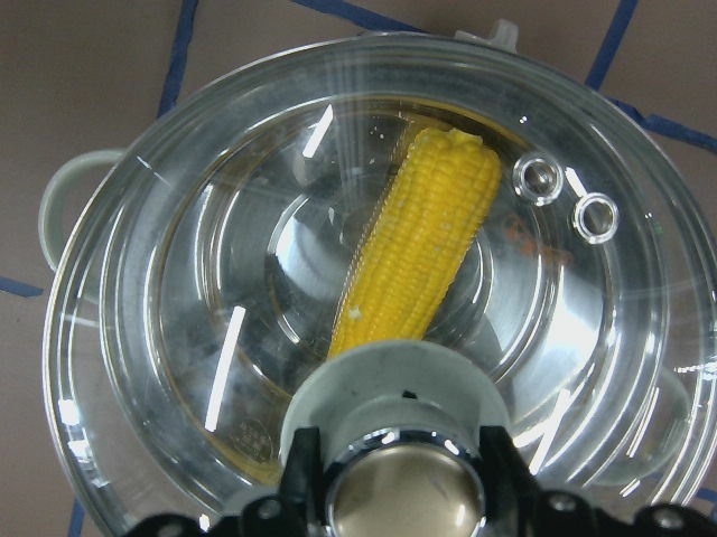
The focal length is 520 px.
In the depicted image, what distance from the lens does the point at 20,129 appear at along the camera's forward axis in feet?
1.080

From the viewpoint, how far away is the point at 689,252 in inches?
7.66

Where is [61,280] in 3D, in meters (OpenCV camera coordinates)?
(-0.104, 0.004, 0.181)

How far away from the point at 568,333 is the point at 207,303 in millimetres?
182

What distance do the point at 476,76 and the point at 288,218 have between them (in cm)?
12.6

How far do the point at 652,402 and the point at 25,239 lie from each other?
381mm

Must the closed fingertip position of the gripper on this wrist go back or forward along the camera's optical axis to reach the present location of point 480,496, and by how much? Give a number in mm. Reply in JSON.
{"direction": "back", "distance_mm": 30}

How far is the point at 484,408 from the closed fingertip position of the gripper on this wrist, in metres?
0.030

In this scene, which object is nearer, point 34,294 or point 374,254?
point 374,254

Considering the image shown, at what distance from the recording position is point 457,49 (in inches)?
7.25

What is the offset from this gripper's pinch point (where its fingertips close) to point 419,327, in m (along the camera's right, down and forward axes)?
(0.018, -0.027, 0.108)

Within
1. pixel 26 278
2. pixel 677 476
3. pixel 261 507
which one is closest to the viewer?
pixel 261 507

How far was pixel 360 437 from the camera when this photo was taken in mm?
130

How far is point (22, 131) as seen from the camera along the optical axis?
0.329 metres

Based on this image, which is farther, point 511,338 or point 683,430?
point 511,338

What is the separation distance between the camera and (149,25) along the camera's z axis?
310mm

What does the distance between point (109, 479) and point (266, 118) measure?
14.8 cm

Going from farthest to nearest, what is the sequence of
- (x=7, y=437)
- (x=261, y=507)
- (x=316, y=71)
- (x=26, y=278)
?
(x=7, y=437)
(x=26, y=278)
(x=316, y=71)
(x=261, y=507)

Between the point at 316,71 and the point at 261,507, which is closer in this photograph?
the point at 261,507

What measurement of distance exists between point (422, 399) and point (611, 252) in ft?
0.382

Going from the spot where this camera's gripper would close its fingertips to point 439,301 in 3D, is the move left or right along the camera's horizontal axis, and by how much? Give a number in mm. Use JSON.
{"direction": "right", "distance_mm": 29}

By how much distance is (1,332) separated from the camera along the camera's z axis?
37.2cm

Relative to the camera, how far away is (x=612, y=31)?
307 millimetres

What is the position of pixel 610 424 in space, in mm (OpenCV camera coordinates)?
(108, 68, 226)

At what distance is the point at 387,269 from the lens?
25.7 centimetres

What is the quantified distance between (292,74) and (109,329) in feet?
0.391

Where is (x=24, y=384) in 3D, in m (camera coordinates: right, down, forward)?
(-0.249, 0.086, 0.384)
